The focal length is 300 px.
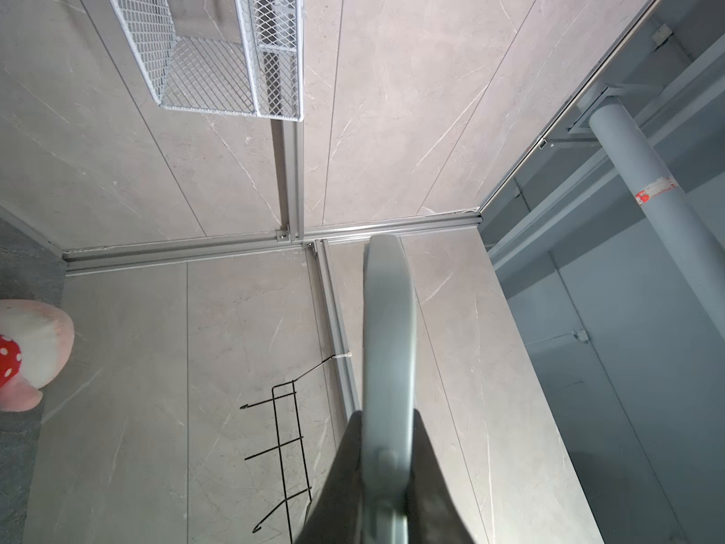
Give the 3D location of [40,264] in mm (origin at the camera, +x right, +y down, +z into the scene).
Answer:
(-522, -13, 544)

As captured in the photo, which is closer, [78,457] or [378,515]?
[378,515]

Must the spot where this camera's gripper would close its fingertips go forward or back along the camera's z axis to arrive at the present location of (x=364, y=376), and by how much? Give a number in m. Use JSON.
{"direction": "back", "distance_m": 0.028}

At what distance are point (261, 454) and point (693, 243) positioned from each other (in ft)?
5.94

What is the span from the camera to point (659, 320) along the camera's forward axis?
2.11 metres

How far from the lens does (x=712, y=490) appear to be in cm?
194.2

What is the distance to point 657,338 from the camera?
2.14 metres

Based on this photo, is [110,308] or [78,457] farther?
[110,308]

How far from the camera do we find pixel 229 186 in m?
0.57

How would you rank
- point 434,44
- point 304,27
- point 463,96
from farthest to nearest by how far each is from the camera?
point 463,96, point 434,44, point 304,27

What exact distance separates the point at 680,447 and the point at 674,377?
1.583ft

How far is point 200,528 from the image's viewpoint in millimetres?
542

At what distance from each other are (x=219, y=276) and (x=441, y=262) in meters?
0.54

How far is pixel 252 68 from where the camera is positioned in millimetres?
267

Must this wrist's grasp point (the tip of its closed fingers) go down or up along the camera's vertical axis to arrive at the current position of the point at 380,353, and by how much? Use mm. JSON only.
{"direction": "up", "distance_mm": 31}

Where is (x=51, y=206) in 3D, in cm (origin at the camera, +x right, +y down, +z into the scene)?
(-49.2, -9.8, 52.5)

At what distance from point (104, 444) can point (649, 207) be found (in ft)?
6.79

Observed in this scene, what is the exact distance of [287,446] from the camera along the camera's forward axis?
59.1cm

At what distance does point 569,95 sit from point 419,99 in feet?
1.02

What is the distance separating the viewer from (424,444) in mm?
76

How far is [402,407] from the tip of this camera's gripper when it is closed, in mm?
36

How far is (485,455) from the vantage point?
63.7cm

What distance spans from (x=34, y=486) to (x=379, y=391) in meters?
0.74

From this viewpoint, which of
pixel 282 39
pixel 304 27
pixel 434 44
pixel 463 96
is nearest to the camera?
pixel 282 39

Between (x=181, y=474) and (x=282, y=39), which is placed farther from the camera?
(x=181, y=474)

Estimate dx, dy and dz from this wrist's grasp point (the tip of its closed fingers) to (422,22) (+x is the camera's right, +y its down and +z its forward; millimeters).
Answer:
(71, -344, 274)

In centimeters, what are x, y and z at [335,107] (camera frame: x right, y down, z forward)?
(-3.9, -23.6, 46.2)
